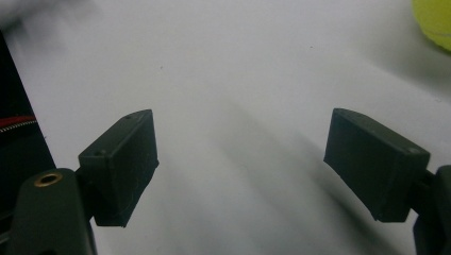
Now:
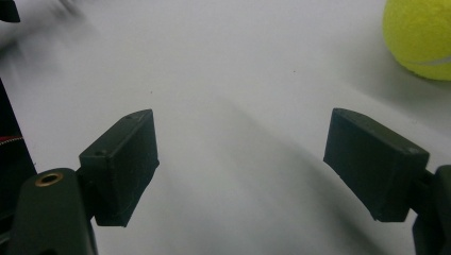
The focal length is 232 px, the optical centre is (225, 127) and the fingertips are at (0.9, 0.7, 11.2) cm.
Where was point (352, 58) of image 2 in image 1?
[374, 34]
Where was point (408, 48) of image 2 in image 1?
[441, 17]
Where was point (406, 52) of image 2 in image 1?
[438, 23]
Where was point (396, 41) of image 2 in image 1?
[427, 11]
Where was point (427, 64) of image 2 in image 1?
out of view
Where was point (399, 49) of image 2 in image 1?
[430, 19]
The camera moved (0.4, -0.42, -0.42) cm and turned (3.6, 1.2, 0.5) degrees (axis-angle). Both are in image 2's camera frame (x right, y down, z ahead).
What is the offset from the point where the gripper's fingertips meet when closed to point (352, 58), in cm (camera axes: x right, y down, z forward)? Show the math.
In image 1: (374, 34)
Lens distortion: small
Without the rotation = (374, 34) rotated by (-3.6, -1.2, -0.5) degrees = (363, 50)
Shift in x = 363 - 352 = 11 px
Pixels from centre = 363 - 225 = 138 px
Depth = (focal length * move right - pixels from centre * move ahead) / shift = (232 * 0.4 - 138 * (-0.42)) / 11 = (92.8 - (-57.96)) / 11 = 150.76 / 11 = 13.7 cm
Right of the camera = (x - centre x) * depth / focal length = (352 - 225) * 13.7 / 232 = 7.5 cm
Down from the camera = (y - centre y) * depth / focal length = (58 - 127) * 13.7 / 232 = -4.1 cm
From the fingertips = (right, down, depth) - fingertips = (7.5, -4.1, 13.7) - (0.9, 0.7, 11.2) = (6.6, -4.8, 2.5) cm
Between the fingers? no
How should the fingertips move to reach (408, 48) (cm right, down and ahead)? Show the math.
In image 1: (441, 17)
Lens distortion: small, but the parallax is too slight for a reliable depth
Depth by eye ~ 10.4 cm
Right of the camera = (x - centre x) * depth / focal length = (408 - 225) * 10.4 / 232 = 8.2 cm
Down from the camera = (y - centre y) * depth / focal length = (48 - 127) * 10.4 / 232 = -3.5 cm
From the fingertips = (right, down, depth) - fingertips = (8.2, -3.5, 10.4) - (0.9, 0.7, 11.2) = (7.3, -4.2, -0.8) cm
Between the fingers? no
